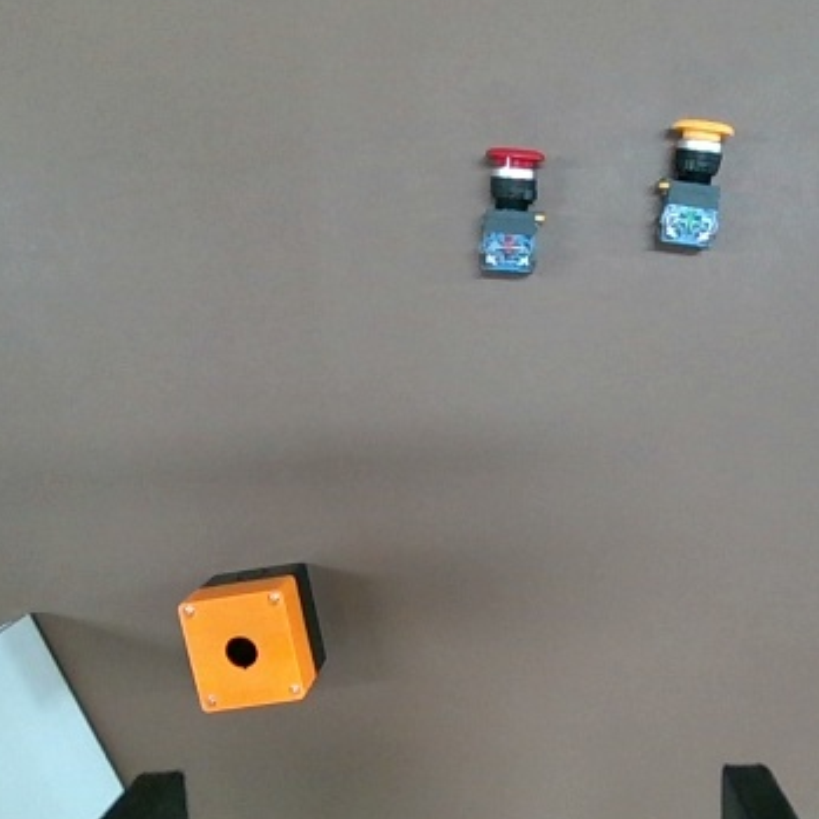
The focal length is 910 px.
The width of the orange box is 8.6 cm.
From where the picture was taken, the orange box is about 60.5 cm away.
